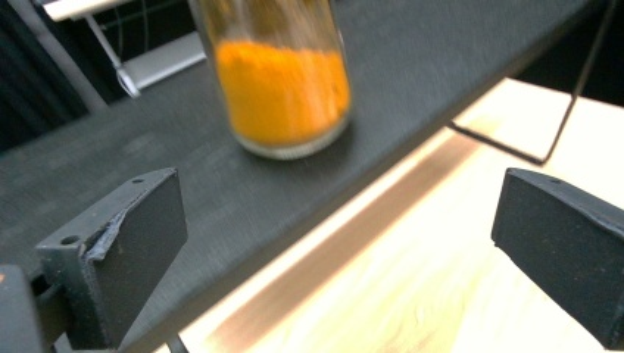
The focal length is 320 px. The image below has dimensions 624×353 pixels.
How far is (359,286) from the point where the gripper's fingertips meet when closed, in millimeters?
211

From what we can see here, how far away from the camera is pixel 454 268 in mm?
292

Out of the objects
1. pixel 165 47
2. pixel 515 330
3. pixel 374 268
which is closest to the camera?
pixel 515 330

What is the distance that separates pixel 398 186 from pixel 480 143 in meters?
0.123

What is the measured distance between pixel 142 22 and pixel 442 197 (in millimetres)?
1858

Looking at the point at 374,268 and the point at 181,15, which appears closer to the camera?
the point at 374,268

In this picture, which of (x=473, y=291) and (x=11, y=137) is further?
(x=11, y=137)

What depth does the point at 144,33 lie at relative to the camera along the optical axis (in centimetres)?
168.7

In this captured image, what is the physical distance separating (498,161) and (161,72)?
1756mm

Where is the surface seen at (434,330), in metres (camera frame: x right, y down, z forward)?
(0.101, 0.126, 0.261)

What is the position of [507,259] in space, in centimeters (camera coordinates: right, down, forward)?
(17.6, 7.5, 28.7)

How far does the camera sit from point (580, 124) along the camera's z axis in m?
0.383

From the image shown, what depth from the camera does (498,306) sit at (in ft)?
0.863

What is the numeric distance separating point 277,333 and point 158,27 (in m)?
1.876

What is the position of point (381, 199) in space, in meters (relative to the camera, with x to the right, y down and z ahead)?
(0.079, 0.026, 0.365)

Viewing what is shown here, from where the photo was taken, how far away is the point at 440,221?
12.95 inches

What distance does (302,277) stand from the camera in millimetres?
315

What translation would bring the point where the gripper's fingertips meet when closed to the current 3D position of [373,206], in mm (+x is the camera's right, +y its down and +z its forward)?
(59, 26, 246)

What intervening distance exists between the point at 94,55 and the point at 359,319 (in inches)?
82.21

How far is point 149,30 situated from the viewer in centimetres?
168.3

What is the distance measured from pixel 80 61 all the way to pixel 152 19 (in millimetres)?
484

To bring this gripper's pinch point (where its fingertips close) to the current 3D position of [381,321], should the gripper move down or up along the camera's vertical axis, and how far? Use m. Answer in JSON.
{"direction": "down", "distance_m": 0.117}

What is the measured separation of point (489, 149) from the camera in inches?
15.16

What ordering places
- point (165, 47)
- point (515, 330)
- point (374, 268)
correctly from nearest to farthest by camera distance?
point (515, 330)
point (374, 268)
point (165, 47)

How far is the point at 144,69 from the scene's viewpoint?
167.2cm

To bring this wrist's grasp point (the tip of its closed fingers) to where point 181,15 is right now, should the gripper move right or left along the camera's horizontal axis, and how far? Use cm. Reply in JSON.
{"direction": "left", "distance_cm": 71.8}

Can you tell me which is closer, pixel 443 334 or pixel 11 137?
pixel 443 334
